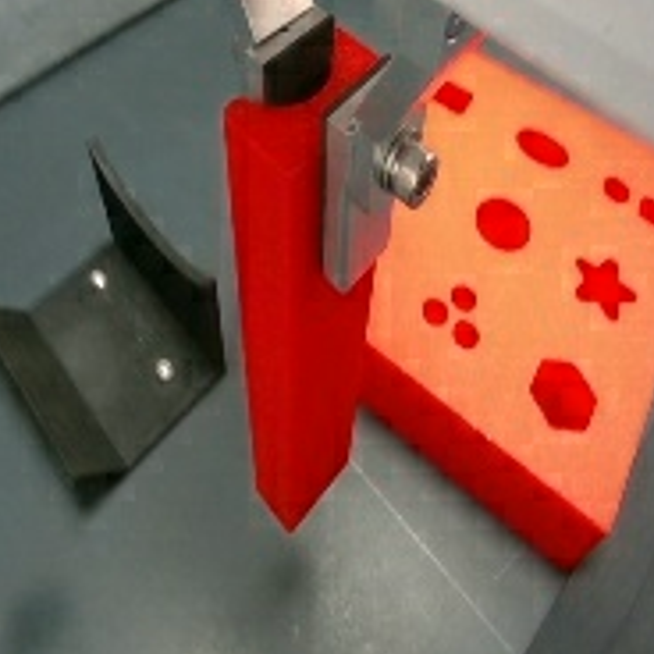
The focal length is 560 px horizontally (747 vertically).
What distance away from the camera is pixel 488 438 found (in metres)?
0.296

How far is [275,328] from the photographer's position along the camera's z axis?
0.552 ft

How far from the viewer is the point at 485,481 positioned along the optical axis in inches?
12.57

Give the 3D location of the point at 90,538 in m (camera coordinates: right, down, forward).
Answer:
(-0.135, 0.090, 0.307)

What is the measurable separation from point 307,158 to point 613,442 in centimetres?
24.2

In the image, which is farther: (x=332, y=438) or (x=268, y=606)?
(x=268, y=606)

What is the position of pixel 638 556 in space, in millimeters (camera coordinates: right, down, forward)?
(162, 90, 296)

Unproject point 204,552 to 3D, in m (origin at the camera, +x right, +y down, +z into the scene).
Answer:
(-0.069, 0.096, 0.308)

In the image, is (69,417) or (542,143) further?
(542,143)

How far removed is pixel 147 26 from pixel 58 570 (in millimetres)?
388

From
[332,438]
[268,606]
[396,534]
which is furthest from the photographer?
[396,534]

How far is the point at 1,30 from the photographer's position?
1.489 ft

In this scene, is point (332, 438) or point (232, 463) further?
point (232, 463)

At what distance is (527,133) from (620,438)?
0.599ft

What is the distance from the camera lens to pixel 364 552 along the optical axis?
31.6 cm

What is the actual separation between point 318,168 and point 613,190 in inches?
12.61

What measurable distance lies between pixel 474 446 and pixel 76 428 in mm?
225

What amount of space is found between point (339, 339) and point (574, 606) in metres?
0.194

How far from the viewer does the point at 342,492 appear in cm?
33.0

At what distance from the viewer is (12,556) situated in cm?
29.9

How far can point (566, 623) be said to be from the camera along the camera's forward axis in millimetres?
290

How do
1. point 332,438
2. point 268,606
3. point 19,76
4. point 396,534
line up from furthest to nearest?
point 19,76
point 396,534
point 268,606
point 332,438

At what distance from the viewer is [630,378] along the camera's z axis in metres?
0.319
